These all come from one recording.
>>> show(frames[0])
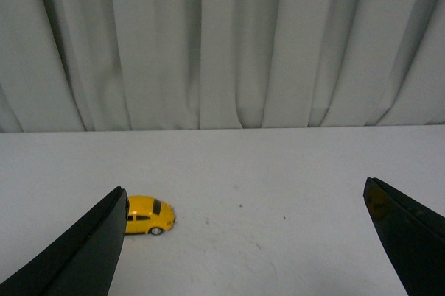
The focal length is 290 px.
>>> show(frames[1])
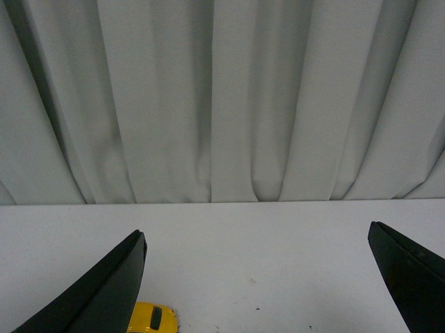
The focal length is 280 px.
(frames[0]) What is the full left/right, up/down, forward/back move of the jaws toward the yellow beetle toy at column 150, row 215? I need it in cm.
Left by 8.0cm, then down by 20.2cm, then forward by 17.2cm
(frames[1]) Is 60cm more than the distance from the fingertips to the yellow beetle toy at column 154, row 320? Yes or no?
Yes
